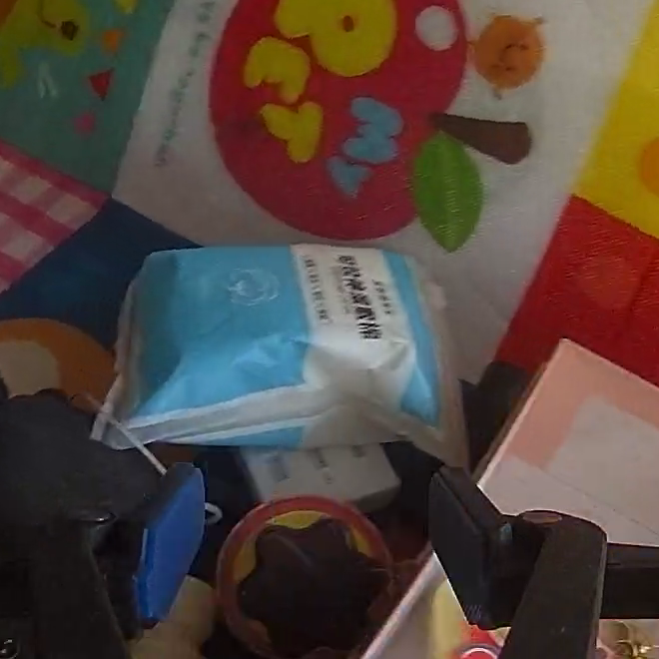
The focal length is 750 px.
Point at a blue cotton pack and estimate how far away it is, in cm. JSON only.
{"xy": [312, 344], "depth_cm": 22.8}
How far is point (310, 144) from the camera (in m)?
0.315
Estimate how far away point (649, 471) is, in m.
0.235
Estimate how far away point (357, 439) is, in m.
0.252
